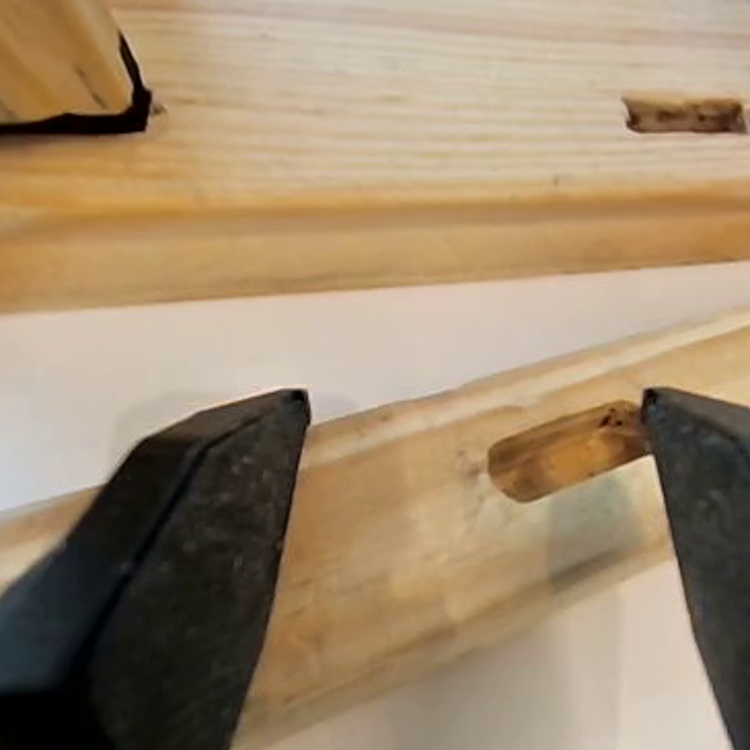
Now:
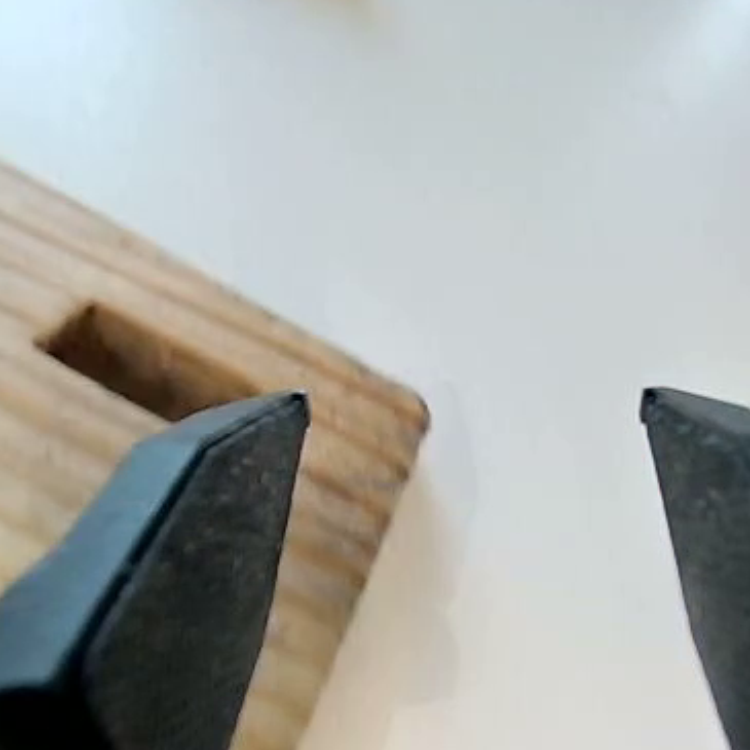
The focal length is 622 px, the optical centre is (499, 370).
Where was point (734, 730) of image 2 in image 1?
on the gripper
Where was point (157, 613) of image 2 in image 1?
on the gripper
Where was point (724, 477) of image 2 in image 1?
on the gripper
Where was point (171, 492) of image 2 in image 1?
on the gripper
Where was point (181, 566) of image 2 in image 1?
on the gripper
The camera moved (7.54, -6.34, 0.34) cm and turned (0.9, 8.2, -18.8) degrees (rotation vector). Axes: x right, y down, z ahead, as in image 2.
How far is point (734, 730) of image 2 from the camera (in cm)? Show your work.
Same point in image 1: it moves with the camera, so can't triangulate
Depth by eye ≈ 7.2 cm
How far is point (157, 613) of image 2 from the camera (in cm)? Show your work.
Same point in image 1: it moves with the camera, so can't triangulate
Depth by eye ≈ 6.0 cm
